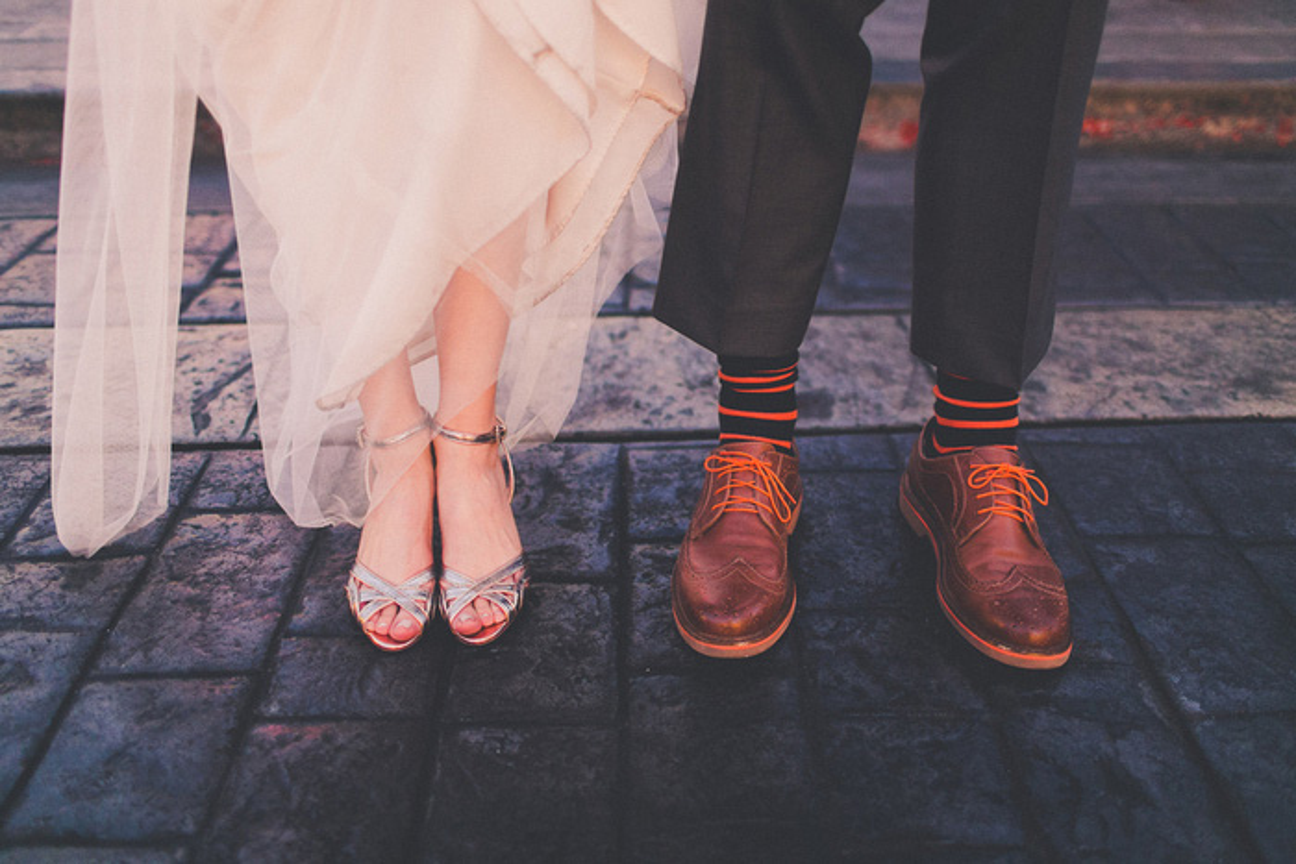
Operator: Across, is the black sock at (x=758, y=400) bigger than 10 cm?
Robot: No
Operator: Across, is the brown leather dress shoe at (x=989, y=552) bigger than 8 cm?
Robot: Yes
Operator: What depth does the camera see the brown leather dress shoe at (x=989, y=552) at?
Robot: Approximately 102.9 cm
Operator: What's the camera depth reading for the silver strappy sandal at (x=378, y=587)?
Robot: Approximately 101.9 cm
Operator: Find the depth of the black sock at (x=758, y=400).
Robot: Approximately 110.0 cm
